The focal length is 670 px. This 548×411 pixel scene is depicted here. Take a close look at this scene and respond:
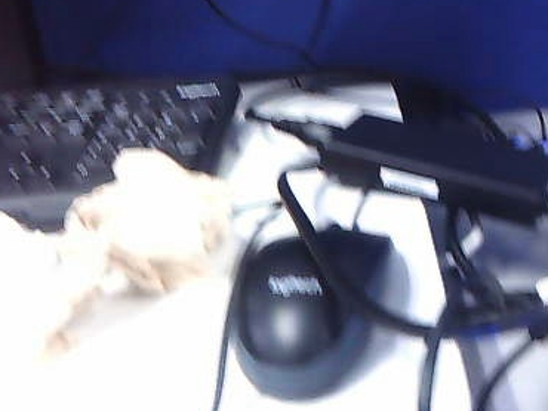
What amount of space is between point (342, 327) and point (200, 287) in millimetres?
105

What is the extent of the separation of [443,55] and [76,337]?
1.410ft

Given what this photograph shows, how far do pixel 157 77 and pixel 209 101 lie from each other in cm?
17.1

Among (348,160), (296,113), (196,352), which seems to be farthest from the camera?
(296,113)

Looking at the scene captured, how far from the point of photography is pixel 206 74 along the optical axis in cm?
63.4

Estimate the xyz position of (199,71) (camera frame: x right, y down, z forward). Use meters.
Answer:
(-0.068, -0.123, 0.633)

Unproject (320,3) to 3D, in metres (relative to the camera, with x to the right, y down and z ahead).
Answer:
(0.041, -0.178, 0.595)

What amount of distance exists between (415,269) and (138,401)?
0.14 meters

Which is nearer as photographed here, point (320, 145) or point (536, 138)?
point (320, 145)

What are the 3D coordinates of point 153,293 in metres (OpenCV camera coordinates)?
(-0.058, 0.043, 0.336)

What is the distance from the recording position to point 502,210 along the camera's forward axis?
0.36 m

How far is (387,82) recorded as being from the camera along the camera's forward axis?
1.922ft

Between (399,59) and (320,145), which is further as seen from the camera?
(399,59)

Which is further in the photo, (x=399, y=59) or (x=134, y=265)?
(x=399, y=59)

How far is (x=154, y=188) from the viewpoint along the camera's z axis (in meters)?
0.35

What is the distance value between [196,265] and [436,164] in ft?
0.47

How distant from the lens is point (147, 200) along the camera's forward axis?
348 millimetres

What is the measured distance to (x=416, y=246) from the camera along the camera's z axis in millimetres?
331

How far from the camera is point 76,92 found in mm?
518

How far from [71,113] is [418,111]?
0.27 metres

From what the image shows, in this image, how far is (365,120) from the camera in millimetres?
429

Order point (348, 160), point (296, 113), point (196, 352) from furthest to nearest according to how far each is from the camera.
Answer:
point (296, 113) > point (348, 160) > point (196, 352)

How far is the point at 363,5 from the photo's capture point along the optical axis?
593mm
